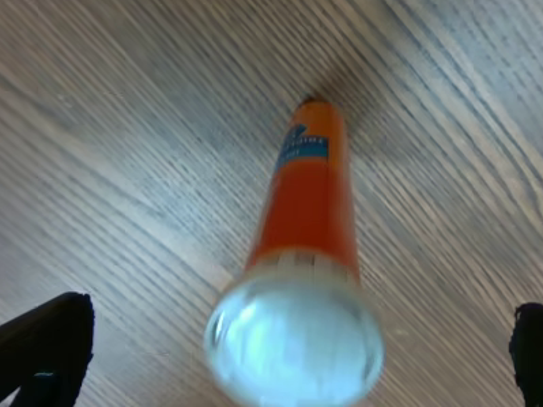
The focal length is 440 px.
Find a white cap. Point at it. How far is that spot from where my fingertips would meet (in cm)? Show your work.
Where the fingertips would meet: at (296, 319), depth ≈ 9.5 cm
White cap: at (294, 343), depth ≈ 8.1 cm
Forward = object depth − fingertip depth = 8.1 − 9.5 = -1.4 cm
Right of the fingertips ≈ 0.0 cm
Down from the fingertips ≈ 0.0 cm
Straight-line distance = √(forward² + right² + down²) = √((-1.4)² + 0.0² + 0.0²) = 1.4 cm
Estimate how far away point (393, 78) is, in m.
0.195
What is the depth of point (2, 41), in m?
0.202
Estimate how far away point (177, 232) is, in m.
0.233
